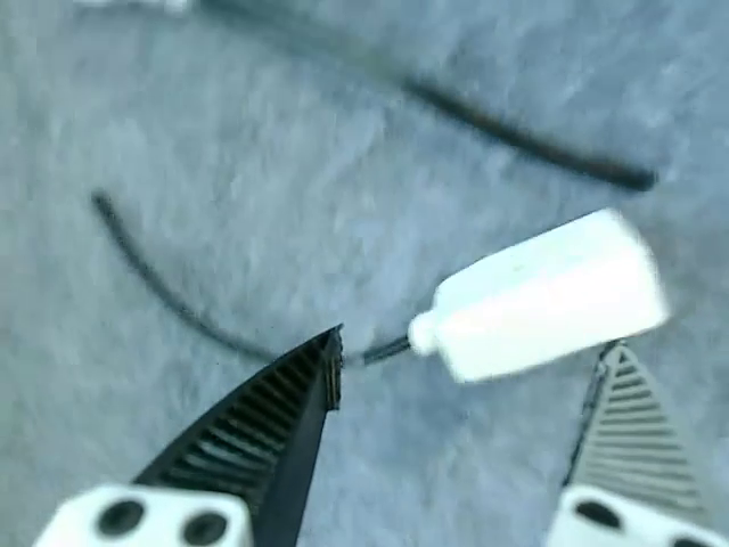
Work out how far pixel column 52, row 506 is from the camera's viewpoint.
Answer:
Looks like 240 millimeters.
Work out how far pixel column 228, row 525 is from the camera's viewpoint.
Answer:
Looks like 73 millimeters.
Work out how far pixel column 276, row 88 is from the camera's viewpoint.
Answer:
Looks like 144 millimeters.
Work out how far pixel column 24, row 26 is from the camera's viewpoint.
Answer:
Looks like 157 millimeters.
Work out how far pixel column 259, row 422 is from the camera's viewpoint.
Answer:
Looks like 98 millimeters.
